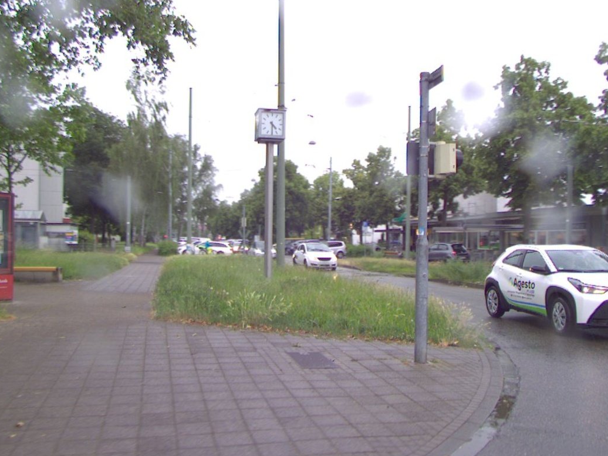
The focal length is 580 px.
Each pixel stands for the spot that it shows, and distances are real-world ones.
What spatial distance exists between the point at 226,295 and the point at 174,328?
113 inches

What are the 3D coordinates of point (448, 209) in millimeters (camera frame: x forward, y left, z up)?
(50130, -12259, 1462)

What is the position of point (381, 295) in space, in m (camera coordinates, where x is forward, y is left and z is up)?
(12.37, -1.64, -1.37)

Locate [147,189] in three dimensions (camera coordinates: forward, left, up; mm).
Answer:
(65240, 17698, 4165)

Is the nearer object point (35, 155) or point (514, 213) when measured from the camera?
point (35, 155)

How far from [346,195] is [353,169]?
3.42 m

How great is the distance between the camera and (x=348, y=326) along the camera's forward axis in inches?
391

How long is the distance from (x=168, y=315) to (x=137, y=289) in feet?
21.2

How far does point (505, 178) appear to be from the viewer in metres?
38.5

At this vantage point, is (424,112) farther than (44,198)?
No

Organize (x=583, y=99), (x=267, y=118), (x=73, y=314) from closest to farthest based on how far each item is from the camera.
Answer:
(x=73, y=314) < (x=267, y=118) < (x=583, y=99)

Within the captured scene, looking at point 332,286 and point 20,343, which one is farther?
point 332,286

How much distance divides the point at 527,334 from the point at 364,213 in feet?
171

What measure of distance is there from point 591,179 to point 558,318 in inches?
871

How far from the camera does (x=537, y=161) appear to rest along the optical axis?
1389 inches

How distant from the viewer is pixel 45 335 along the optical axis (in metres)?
8.30

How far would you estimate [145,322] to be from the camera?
9.68 m

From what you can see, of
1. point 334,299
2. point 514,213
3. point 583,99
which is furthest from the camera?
point 514,213

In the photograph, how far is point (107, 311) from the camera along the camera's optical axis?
11.0 m

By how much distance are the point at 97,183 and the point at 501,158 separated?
1567 inches

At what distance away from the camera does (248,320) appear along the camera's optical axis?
32.8 feet

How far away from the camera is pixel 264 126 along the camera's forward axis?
1583 cm

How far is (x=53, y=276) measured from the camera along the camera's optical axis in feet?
58.9
